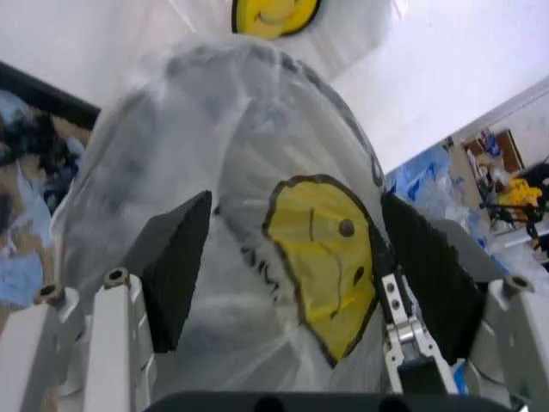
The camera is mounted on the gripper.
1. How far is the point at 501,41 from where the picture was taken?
The camera is separated from the point at 501,41 by 464 millimetres.
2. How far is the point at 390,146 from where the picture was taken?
The camera is separated from the point at 390,146 by 658 millimetres.
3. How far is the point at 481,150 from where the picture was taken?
The camera is separated from the point at 481,150 by 3439 millimetres.
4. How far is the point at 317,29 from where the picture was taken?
The camera is separated from the point at 317,29 by 392 millimetres.
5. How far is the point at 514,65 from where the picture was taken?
The camera is separated from the point at 514,65 by 507 millimetres.
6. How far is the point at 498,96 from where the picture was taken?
The camera is separated from the point at 498,96 by 568 millimetres.
